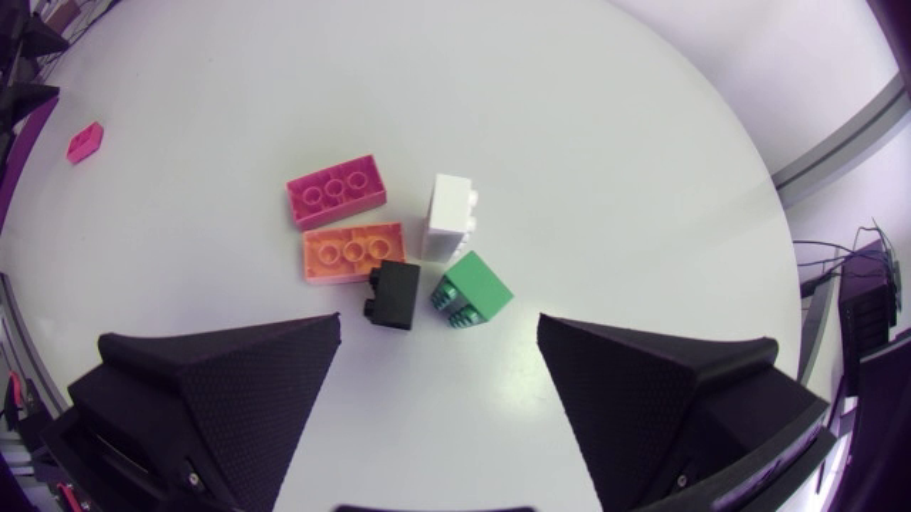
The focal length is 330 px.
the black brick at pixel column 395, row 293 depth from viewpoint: 15 cm.
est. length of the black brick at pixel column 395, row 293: 3 cm.
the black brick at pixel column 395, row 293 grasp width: 2 cm.
